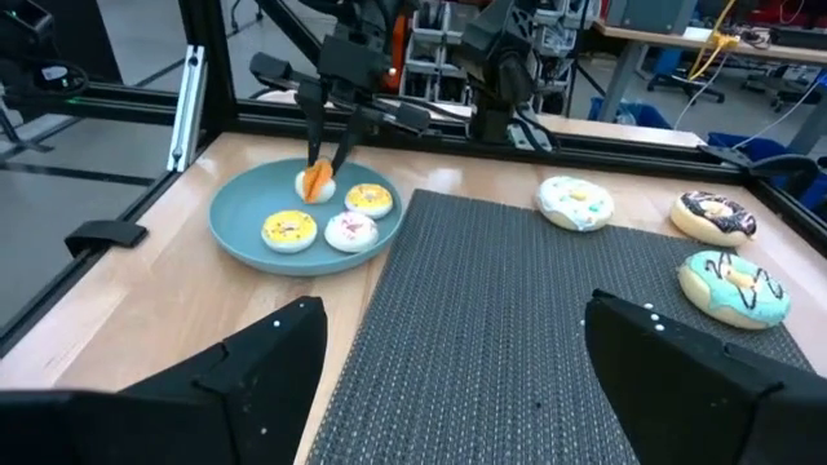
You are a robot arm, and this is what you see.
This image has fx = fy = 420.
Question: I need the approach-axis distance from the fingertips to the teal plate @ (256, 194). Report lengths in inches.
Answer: 12.8 inches

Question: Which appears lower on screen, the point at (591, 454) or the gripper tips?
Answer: the point at (591, 454)

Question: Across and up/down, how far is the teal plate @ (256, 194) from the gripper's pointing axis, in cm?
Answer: 17.6 centimetres left, 5.7 centimetres down

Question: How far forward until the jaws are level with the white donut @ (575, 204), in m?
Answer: 0.328 metres

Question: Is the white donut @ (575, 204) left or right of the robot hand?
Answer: right

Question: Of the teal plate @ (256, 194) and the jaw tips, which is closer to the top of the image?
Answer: the teal plate @ (256, 194)

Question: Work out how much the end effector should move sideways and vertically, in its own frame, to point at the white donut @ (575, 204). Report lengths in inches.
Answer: 6.2 inches right, 2.7 inches down

